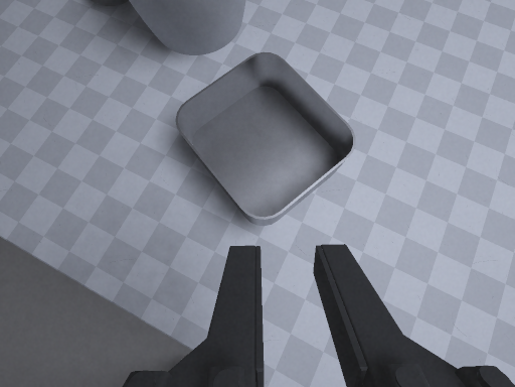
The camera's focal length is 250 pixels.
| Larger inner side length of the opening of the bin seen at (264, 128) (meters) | 0.142 metres |
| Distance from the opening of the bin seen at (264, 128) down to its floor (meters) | 0.051 metres |
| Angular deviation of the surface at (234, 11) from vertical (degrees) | 10° |
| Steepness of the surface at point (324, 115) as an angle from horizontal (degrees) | 90° |
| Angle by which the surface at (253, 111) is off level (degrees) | 0° |
